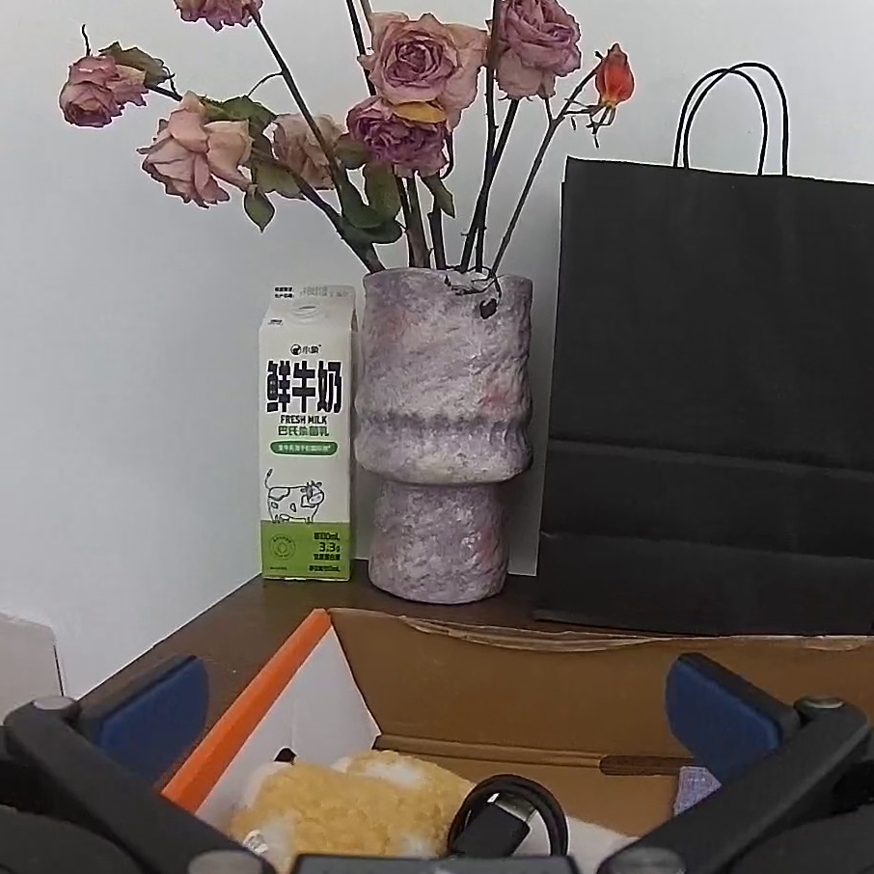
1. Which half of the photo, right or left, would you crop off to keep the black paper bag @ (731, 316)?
left
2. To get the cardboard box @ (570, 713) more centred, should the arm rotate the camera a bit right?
yes
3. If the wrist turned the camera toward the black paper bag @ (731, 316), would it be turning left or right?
right
